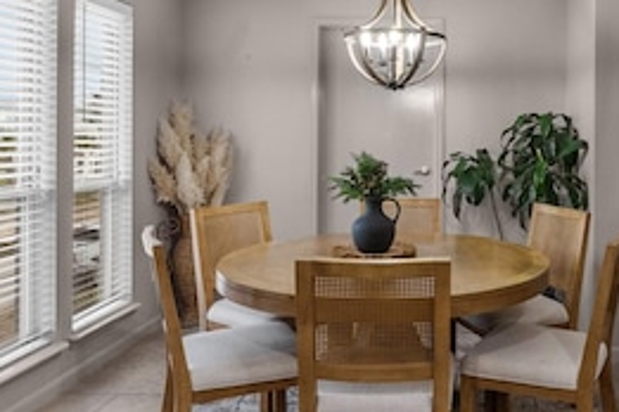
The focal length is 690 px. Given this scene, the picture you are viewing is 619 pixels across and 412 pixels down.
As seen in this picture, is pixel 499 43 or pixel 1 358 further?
pixel 499 43

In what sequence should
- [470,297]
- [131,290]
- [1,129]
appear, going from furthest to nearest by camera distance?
[131,290] → [1,129] → [470,297]

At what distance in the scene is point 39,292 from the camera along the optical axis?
370 centimetres

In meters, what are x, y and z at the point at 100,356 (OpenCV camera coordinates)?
(-1.09, 0.79, 4.19)

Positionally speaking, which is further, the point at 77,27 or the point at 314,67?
the point at 314,67

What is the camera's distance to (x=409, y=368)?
2.19 m

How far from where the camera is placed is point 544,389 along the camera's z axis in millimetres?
2386

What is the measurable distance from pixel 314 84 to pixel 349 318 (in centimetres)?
307

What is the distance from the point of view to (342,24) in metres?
4.88

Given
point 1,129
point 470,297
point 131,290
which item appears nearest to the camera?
point 470,297

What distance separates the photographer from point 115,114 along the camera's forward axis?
4.40 m

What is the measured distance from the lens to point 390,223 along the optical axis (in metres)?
2.86

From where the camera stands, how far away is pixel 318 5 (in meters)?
4.88

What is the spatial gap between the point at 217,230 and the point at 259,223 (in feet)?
1.06

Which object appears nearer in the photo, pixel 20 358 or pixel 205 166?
pixel 20 358

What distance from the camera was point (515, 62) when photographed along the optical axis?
4.62m

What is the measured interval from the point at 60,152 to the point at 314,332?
208cm

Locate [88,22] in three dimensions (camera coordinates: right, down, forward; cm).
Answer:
(-119, -104, 407)

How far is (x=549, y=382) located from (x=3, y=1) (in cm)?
283

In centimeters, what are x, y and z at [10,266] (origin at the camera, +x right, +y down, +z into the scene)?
(-131, 25, 351)

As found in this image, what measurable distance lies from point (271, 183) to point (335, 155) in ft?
1.62

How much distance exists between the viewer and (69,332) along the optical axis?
388 centimetres

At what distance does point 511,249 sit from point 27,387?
2.28m
